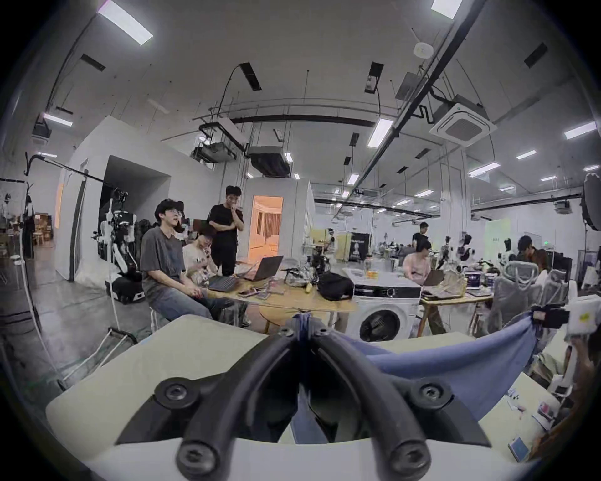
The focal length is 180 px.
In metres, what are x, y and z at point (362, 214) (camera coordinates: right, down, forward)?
(3.034, -1.277, 8.320)

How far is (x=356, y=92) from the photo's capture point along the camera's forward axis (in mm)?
3650

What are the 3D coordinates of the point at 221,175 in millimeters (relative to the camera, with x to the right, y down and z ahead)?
(-2760, -2283, 5553)

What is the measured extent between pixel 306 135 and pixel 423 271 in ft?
21.261

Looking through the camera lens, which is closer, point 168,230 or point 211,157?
point 168,230

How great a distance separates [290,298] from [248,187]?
19.010 feet

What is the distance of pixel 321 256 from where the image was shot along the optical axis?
255.0cm

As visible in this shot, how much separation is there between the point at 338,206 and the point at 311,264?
20.695ft

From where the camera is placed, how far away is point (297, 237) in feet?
20.274

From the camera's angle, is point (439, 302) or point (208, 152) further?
point (208, 152)

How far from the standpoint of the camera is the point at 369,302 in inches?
47.53

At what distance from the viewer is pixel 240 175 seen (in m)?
5.663

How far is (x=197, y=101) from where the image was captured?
13.253ft

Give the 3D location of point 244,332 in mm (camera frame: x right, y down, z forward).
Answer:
(-326, 530, 921)

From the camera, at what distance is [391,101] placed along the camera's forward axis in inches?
142.65

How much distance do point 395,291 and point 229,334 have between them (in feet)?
3.855

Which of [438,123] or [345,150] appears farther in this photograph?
[345,150]

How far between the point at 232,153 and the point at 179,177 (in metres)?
1.882

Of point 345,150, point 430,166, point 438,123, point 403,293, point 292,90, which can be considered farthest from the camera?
point 345,150

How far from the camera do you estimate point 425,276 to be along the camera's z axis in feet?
6.925

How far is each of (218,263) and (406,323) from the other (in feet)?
6.987

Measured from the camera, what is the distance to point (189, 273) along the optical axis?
1.539 metres

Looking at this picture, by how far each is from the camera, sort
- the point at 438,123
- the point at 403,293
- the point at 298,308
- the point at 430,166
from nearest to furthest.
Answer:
the point at 298,308 → the point at 403,293 → the point at 438,123 → the point at 430,166
